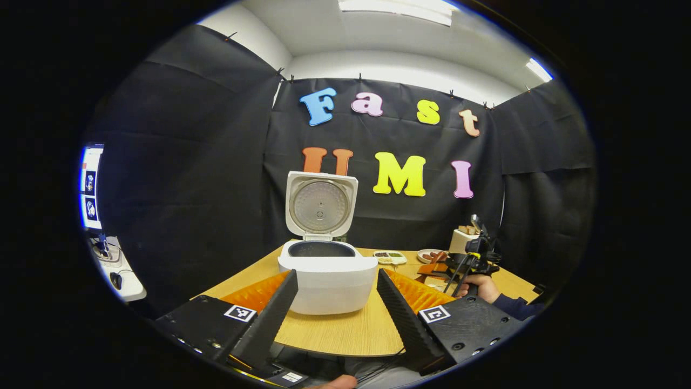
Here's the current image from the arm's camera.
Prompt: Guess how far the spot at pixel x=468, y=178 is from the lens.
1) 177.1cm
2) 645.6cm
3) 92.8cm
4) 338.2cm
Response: 3

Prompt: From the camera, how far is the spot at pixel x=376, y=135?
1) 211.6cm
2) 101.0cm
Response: 2

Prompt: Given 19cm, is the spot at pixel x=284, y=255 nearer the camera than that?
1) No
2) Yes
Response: 1

